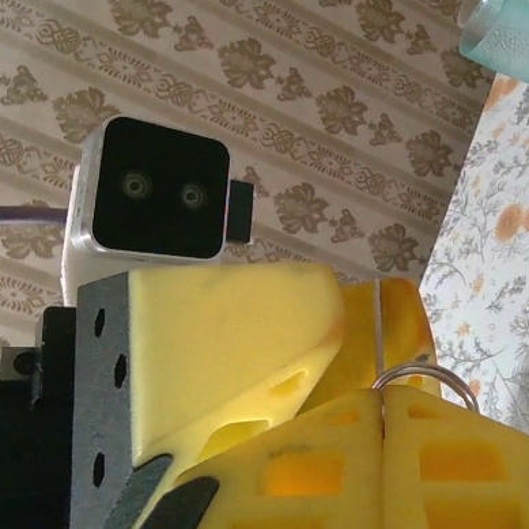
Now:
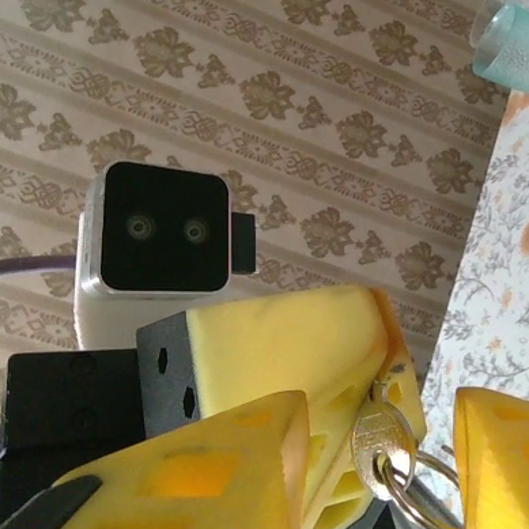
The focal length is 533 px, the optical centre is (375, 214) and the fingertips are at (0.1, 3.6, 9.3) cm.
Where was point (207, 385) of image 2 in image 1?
[141, 355]
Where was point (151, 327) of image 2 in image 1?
[92, 285]
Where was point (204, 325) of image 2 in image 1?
[146, 290]
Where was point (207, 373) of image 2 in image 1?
[143, 342]
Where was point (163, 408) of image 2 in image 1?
[95, 374]
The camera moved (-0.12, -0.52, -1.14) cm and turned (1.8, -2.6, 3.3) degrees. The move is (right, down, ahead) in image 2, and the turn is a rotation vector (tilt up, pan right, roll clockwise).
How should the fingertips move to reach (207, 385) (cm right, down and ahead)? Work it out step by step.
Same point in image 1: (141, 355)
Lens distortion: small
With the camera's turn undone = (141, 355) rotated by (-1.8, 2.6, -3.3) degrees = (176, 383)
Shift in x = 176 − 207 = -31 px
Pixels from centre = 176 − 375 = -199 px
Depth = (focal length × move right − pixels from centre × move ahead) ÷ shift = (533 × (-0.12) − (-199) × (-1.14)) ÷ (-31) = (-63.96 − 226.86) ÷ (-31) = -290.82 ÷ (-31) = 9.4 cm
Right of the camera = (x − centre x) × depth ÷ focal length = (207 − 375) × 9.4 ÷ 533 = -3.0 cm
Down from the camera = (y − centre y) × depth ÷ focal length = (385 − 214) × 9.4 ÷ 533 = 3.0 cm
Offset = (right, down, depth) − fingertips = (-3.0, 3.0, 9.4) − (0.1, 3.6, 9.3) = (-3.1, -0.6, 0.1) cm
Between the fingers? maybe
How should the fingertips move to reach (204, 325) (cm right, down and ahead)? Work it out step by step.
Same point in image 1: (146, 290)
Lens distortion: small
With the camera's turn undone = (146, 290) rotated by (-1.8, 2.6, -3.3) degrees = (178, 318)
Shift in x = 178 − 204 = -26 px
Pixels from centre = 178 − 375 = -197 px
Depth = (focal length × move right − pixels from centre × move ahead) ÷ shift = (533 × (-0.12) − (-197) × (-1.14)) ÷ (-26) = (-63.96 − 224.58) ÷ (-26) = -288.54 ÷ (-26) = 11.1 cm
Right of the camera = (x − centre x) × depth ÷ focal length = (204 − 375) × 11.1 ÷ 533 = -3.6 cm
Down from the camera = (y − centre y) × depth ÷ focal length = (325 − 214) × 11.1 ÷ 533 = 2.3 cm
Offset = (right, down, depth) − fingertips = (-3.6, 2.3, 11.1) − (0.1, 3.6, 9.3) = (-3.7, -1.3, 1.8) cm
Between the fingers? no
